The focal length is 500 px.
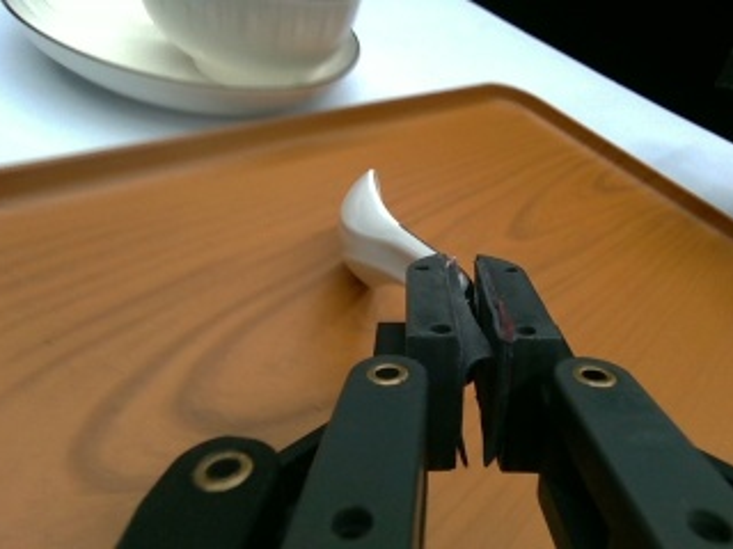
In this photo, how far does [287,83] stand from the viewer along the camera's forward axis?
0.273m

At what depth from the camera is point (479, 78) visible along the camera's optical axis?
16.24 inches

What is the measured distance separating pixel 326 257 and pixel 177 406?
0.084m

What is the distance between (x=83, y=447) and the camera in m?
0.137

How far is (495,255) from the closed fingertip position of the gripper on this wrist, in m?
0.133

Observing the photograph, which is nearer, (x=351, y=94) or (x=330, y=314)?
(x=330, y=314)

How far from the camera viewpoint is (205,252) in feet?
0.646

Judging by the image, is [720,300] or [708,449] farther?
[720,300]

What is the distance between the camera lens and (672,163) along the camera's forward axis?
14.96 inches

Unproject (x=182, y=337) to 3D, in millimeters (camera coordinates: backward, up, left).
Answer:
(-168, -21, 60)

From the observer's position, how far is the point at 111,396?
0.149 m

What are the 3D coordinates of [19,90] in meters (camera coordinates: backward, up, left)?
(-0.251, 0.088, 0.164)

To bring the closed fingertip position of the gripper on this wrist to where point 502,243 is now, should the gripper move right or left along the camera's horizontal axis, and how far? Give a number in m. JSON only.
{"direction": "right", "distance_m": 0.049}

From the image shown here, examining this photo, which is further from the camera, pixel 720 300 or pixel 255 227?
pixel 720 300

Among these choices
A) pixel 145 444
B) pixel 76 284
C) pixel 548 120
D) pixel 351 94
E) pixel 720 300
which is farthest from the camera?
pixel 548 120

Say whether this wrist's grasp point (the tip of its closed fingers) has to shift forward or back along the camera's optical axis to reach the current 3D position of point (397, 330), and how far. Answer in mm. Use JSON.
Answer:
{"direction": "back", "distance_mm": 20}

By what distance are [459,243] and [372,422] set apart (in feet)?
0.604

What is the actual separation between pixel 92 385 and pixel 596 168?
0.317 metres

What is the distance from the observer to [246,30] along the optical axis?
0.235 m

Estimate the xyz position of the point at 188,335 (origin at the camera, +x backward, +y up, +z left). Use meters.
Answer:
(-0.169, -0.020, 0.058)

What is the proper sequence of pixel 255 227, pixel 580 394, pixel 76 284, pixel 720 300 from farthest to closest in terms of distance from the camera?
pixel 720 300
pixel 255 227
pixel 76 284
pixel 580 394

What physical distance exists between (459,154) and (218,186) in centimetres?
14.6

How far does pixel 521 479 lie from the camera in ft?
0.510

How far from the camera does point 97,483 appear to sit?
0.131 m

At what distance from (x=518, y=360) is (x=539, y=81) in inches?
17.17

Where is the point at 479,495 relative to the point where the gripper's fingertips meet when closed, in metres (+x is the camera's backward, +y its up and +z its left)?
(-0.037, -0.060, -0.015)

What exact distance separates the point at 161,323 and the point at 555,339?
0.443 feet
